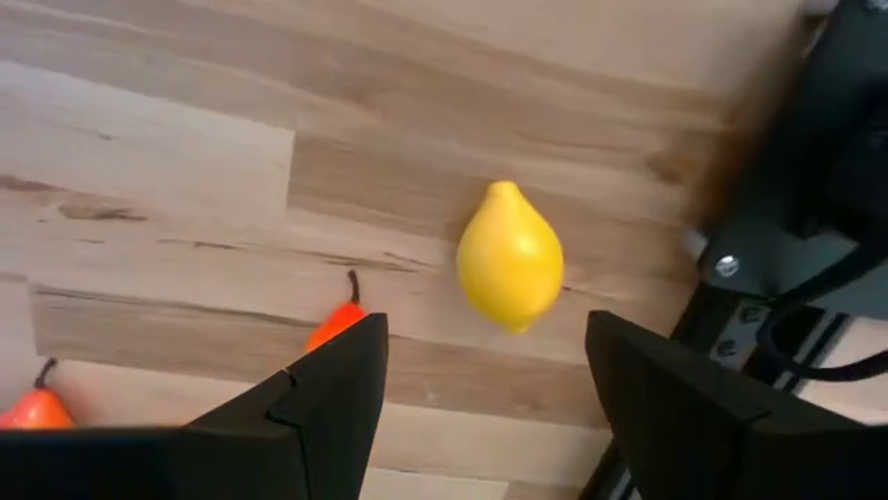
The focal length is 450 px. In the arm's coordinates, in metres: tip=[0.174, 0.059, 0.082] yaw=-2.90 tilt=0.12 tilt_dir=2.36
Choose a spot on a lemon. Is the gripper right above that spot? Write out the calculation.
Lemon: pixel (512, 257)
Going straight down, the gripper lands at: (463, 192)
Gap right in the image ≈ 0.016 m
Gap up in the image ≈ -0.014 m
Image right, in the arm's axes = (cos(yaw), sin(yaw)) = (cos(-2.90), sin(-2.90)) = (-0.971, -0.239)
Image up, in the arm's axes = (-sin(yaw), cos(yaw)) = (0.239, -0.971)
Move = gap right · image right + gap up · image up = 0.016 · (-0.971, -0.239) + (-0.014) · (0.239, -0.971) = (-0.019, 0.010) m
Goal = tip + move = (0.174, 0.059) + (-0.019, 0.010) = (0.155, 0.069) m
Length of the move = √((-0.019)² + 0.010²) = 0.021 m
Lined up (within 0.02 m)? 0.021 ≥ 0.02, so no
